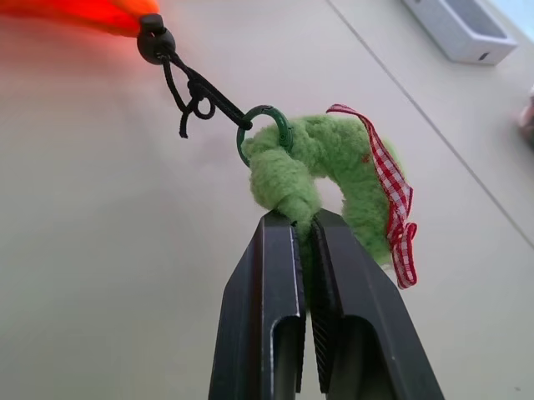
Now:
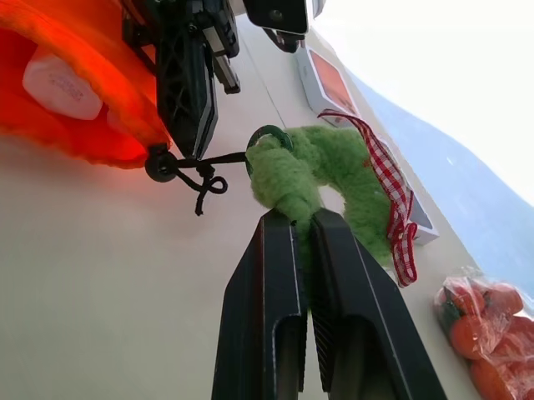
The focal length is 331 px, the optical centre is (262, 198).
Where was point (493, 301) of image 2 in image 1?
out of view
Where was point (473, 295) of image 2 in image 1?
out of view
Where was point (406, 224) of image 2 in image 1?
on the gripper
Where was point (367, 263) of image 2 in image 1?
on the gripper
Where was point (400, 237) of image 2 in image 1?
on the gripper
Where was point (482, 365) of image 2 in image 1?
out of view
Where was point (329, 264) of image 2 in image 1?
on the gripper
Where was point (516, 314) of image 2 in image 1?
out of view
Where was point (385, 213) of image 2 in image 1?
on the gripper
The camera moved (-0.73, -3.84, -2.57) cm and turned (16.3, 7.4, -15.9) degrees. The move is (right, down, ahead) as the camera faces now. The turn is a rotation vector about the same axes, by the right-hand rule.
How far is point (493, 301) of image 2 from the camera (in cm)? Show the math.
In image 1: out of view, so can't triangulate
Estimated depth ≈ 36.4 cm
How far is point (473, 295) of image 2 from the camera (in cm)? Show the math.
In image 1: out of view, so can't triangulate
Estimated depth ≈ 36.1 cm
